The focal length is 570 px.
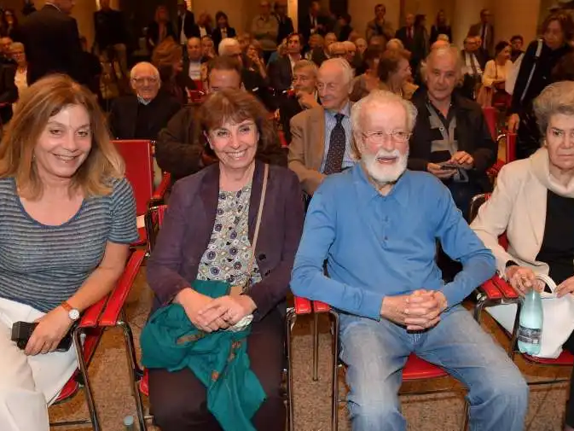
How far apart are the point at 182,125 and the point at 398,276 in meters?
1.93

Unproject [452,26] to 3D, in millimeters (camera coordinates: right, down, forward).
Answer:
(4448, -5087, 15221)

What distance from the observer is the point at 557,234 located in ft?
7.38

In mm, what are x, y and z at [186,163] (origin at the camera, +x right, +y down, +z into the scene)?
(-574, -297, 3270)

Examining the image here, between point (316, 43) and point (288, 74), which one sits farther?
point (316, 43)

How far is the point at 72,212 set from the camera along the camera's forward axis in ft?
6.74

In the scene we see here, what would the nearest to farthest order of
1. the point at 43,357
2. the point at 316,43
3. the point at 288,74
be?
the point at 43,357 → the point at 288,74 → the point at 316,43

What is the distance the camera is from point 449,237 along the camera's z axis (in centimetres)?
215

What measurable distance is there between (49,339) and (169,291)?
1.35 ft

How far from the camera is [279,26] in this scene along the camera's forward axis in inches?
450

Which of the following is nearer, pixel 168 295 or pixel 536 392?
pixel 168 295

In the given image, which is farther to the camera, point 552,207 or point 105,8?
point 105,8

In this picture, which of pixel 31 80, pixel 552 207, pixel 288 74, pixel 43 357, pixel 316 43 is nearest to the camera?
pixel 43 357

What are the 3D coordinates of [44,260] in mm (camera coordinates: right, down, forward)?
(-839, 157, 1996)

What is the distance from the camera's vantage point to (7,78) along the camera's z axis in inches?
283

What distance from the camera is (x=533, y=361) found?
2017mm

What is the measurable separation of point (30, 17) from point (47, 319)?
3.92m

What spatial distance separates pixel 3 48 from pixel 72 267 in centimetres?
740

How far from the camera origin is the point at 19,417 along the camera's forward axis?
1716 mm

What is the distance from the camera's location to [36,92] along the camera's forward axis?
6.43ft

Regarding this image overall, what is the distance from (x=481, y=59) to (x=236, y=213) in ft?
28.3

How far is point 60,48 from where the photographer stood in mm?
4965

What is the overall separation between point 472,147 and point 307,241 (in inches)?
63.6
